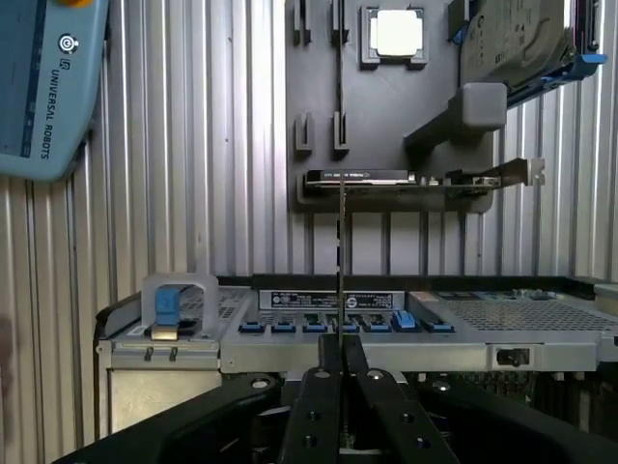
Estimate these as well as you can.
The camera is 38.5 centimeters above the table.
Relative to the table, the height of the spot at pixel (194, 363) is 16.8 centimeters.
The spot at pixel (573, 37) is 15.5 centimeters above the table.
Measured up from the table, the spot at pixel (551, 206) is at 0.0 centimeters.
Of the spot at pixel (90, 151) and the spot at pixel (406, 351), the spot at pixel (406, 351) is higher.
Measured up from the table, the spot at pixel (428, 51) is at 1.8 centimeters.
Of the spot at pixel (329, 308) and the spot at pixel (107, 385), the spot at pixel (329, 308) is lower.
